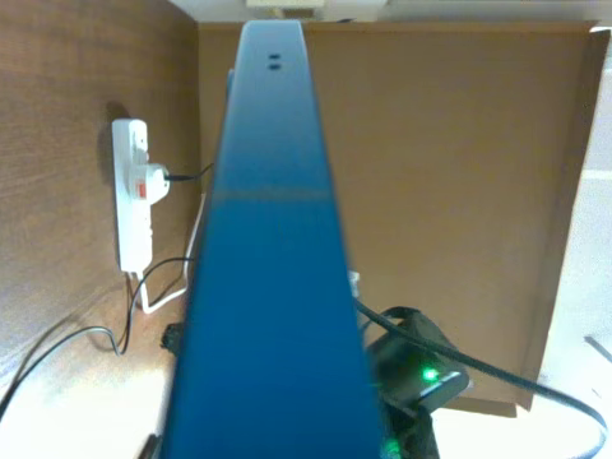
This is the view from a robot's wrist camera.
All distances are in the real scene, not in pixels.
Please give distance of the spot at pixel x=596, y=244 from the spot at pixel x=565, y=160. 76.3 in
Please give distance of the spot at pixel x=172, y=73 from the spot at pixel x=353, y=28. 14.6 in
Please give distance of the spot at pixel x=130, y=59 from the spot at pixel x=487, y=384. 38.9 in
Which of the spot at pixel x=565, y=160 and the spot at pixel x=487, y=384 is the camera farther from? the spot at pixel x=487, y=384
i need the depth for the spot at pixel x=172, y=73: 28.5 in
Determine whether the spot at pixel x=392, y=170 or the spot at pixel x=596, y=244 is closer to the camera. the spot at pixel x=392, y=170
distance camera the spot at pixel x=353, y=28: 32.7 in
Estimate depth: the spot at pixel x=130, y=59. 21.9 in
